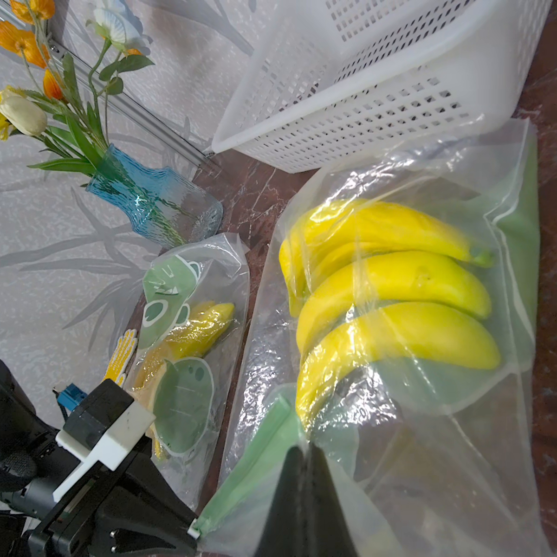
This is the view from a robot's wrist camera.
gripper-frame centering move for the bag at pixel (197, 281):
Left by 5.8in and down by 4.0in.
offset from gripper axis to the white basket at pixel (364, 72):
Right by 1.4in and up by 4.3in.
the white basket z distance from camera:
7.5in.
